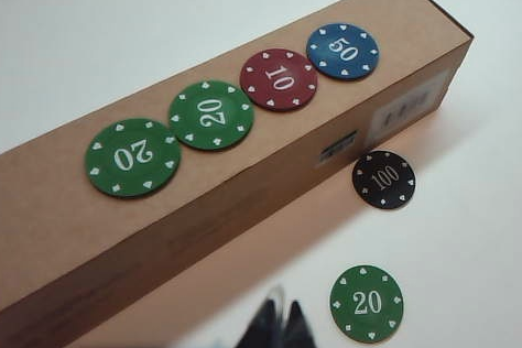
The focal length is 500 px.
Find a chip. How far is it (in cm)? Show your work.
Pixel: (384, 180)
Endpoints: (352, 180), (414, 180)
Apparent span = 414 − 352 = 62 px
Actual span ≈ 3.8 cm
Distance from the camera = focal length × actual span ÷ apparent span = 500 × 3.8 ÷ 62 = 30.6 cm
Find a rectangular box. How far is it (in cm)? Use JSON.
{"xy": [33, 231], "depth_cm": 19.6}
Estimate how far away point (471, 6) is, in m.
0.401
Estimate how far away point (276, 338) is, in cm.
9.3
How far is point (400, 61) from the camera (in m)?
0.269
